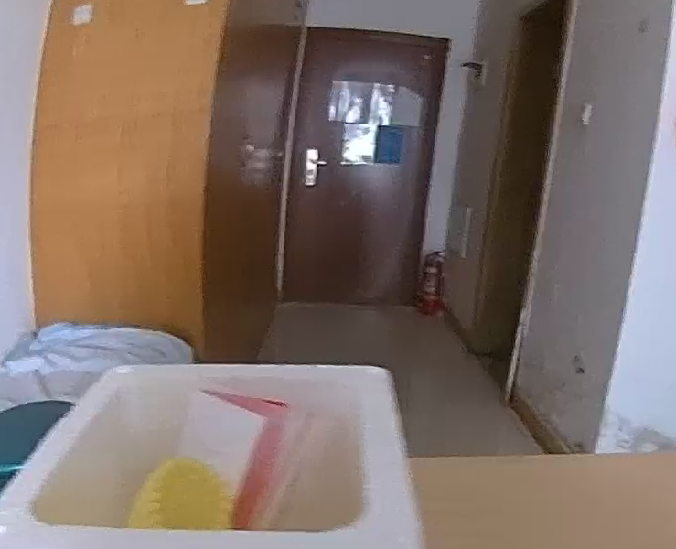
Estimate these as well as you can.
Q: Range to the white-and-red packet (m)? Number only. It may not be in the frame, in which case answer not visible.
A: 0.28
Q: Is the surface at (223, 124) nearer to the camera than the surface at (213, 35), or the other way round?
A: surface at (213, 35)
